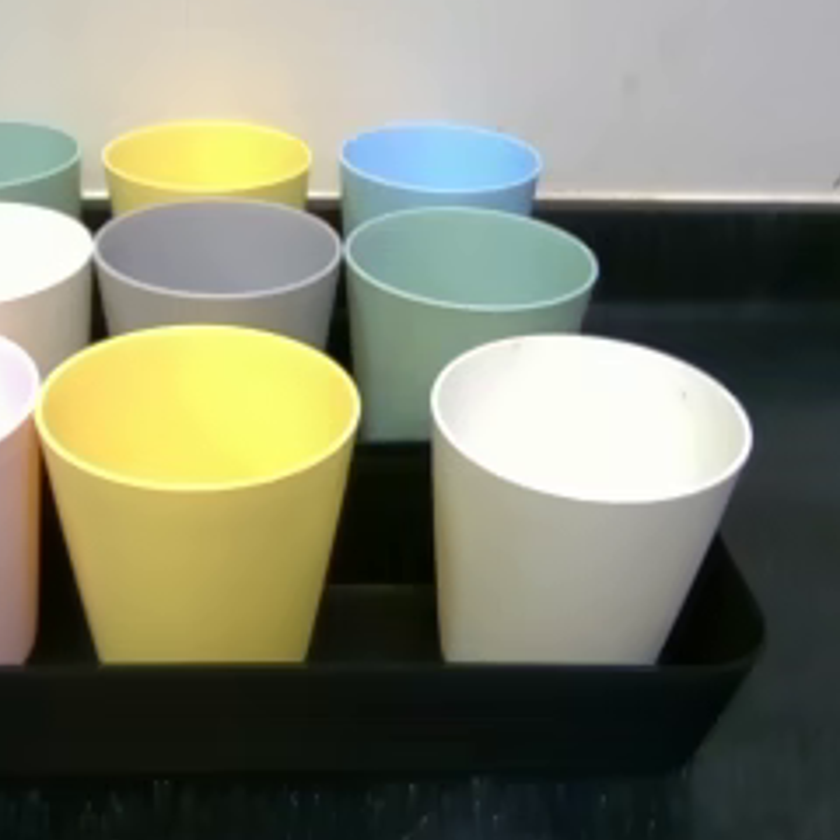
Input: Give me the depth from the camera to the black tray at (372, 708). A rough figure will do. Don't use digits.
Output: twenty-seven centimetres
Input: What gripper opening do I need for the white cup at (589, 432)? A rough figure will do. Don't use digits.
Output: seven centimetres
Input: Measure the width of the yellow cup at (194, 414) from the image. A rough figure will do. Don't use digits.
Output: six centimetres
